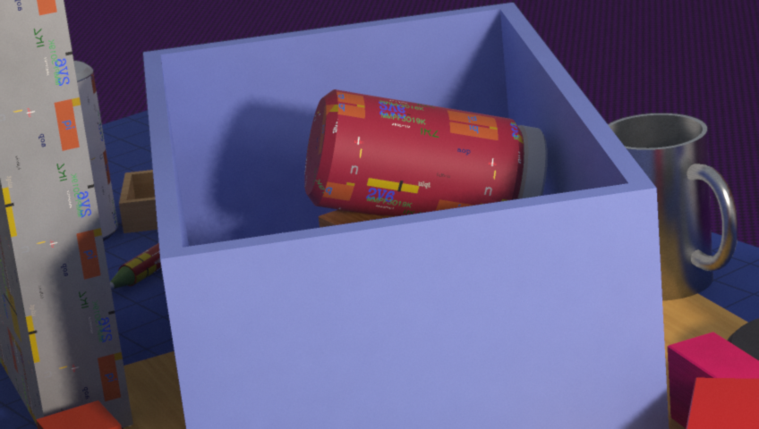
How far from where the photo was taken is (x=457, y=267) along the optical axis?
1033 millimetres

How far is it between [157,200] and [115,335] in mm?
134

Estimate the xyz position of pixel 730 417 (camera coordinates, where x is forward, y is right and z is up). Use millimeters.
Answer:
(1009, 179, -104)

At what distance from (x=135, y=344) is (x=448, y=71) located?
0.29 metres

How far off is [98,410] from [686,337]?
372 mm

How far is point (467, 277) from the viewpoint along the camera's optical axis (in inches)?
40.79

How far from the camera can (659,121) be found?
132.7 cm

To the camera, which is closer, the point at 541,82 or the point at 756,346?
the point at 756,346

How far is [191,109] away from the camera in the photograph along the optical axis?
136.8 cm

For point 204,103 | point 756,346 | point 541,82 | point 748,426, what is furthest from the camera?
point 204,103

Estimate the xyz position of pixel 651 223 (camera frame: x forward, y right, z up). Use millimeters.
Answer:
(1039, 143, -5)

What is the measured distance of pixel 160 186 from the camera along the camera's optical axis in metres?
1.11

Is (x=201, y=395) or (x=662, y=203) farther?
(x=662, y=203)

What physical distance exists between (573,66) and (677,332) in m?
3.36

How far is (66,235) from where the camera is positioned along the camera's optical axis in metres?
1.16

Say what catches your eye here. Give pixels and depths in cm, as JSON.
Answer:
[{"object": "jar", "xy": [417, 156], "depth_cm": 119.7}]

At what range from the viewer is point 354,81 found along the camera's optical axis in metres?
1.38

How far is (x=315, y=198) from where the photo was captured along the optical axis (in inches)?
47.72
